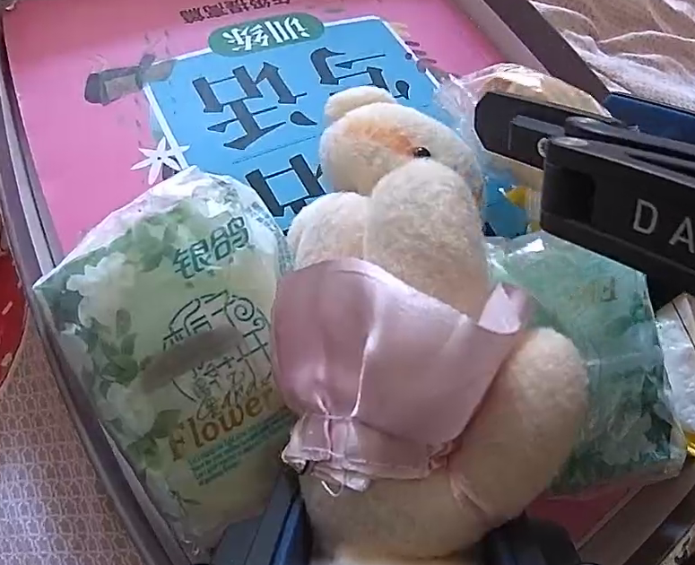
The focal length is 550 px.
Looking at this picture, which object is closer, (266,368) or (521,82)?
(266,368)

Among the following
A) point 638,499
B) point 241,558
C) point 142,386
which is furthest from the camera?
point 638,499

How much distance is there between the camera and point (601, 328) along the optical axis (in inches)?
5.04

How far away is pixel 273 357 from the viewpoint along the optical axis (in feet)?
0.349

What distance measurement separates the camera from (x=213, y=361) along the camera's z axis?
11.5 cm

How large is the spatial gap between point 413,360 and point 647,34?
1.101 feet

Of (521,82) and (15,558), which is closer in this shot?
(15,558)

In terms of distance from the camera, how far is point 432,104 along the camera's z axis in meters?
0.218

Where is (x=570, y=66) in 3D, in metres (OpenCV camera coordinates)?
(0.098, -0.100, 0.222)

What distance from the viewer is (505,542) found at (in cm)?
8.4

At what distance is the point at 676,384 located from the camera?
13.9cm

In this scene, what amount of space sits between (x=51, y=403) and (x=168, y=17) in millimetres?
158

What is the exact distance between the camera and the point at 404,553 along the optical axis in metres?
0.088

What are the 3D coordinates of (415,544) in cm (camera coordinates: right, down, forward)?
(1.1, 4.6, 8.8)

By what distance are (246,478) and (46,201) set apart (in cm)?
11.3

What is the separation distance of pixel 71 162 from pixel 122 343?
91 millimetres

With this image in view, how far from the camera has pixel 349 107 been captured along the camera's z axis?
156mm

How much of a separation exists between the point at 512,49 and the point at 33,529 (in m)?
0.273

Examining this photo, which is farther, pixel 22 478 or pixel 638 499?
pixel 638 499

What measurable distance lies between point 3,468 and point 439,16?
0.861 feet

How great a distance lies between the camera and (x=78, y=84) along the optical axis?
0.181 m

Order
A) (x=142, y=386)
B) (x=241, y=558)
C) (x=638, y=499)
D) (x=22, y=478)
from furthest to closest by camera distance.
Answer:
(x=638, y=499), (x=22, y=478), (x=142, y=386), (x=241, y=558)

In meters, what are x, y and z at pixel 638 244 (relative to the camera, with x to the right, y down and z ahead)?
(0.051, -0.008, 0.088)
